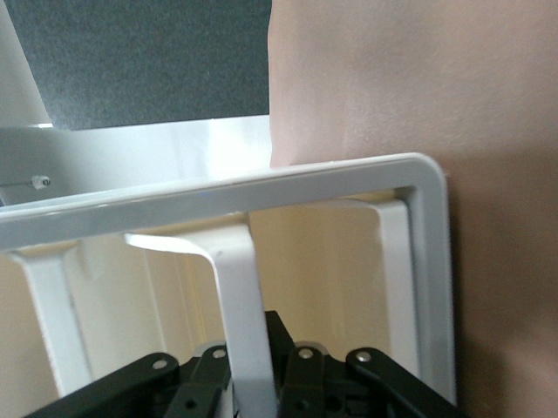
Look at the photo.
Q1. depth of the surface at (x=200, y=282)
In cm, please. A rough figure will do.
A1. 23cm.

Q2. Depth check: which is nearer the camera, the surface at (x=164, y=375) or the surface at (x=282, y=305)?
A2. The surface at (x=164, y=375) is nearer the lens.

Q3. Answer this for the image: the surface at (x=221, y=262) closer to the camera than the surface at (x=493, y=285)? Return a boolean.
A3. true

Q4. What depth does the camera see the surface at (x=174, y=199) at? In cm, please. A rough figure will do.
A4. Looks like 11cm.

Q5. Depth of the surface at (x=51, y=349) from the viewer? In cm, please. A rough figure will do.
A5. Its depth is about 12cm.

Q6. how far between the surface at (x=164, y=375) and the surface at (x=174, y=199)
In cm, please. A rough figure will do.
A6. Around 6cm, point to point.

